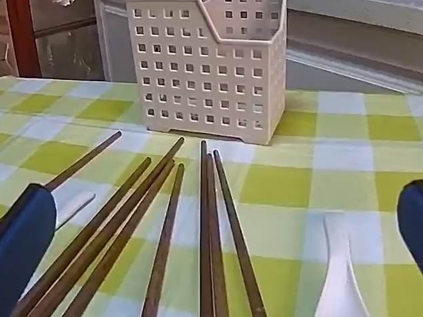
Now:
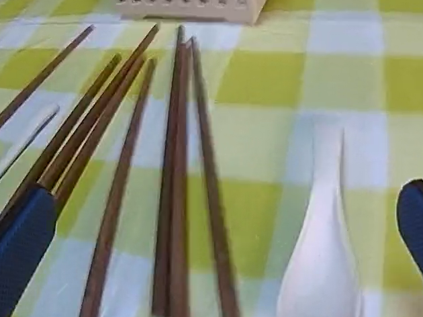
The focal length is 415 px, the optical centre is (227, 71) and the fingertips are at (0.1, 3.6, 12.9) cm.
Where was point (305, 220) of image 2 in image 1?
[326, 281]
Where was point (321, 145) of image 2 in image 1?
[333, 230]
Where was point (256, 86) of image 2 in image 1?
[273, 191]
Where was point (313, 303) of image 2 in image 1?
out of view
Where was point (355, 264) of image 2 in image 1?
[368, 313]
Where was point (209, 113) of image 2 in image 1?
[235, 207]
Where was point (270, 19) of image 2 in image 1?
[280, 142]
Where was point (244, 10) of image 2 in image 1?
[260, 132]
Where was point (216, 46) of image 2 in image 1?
[235, 159]
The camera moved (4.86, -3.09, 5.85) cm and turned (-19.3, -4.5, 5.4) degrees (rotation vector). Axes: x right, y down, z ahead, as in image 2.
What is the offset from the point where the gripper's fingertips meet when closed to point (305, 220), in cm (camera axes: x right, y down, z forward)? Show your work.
Match in image 1: (326, 281)
Lens distortion: too large to triangulate
Depth ≈ 18.4 cm
Right of the camera ≈ 3.7 cm
Down from the camera ≈ 7.0 cm
Offset = (right, down, depth) - fingertips = (3.7, 7.0, 18.4) - (0.1, 3.6, 12.9) = (3.6, 3.4, 5.5) cm
If I closed now, would that point be between the fingertips? no
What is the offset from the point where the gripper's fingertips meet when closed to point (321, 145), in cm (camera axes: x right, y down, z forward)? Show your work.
Match in image 1: (333, 230)
Lens distortion: too large to triangulate
Depth ≈ 22.1 cm
Right of the camera ≈ 5.2 cm
Down from the camera ≈ 4.0 cm
Offset = (right, down, depth) - fingertips = (5.2, 4.0, 22.1) - (0.1, 3.6, 12.9) = (5.1, 0.4, 9.2) cm
If I closed now, would that point be between the fingertips? no
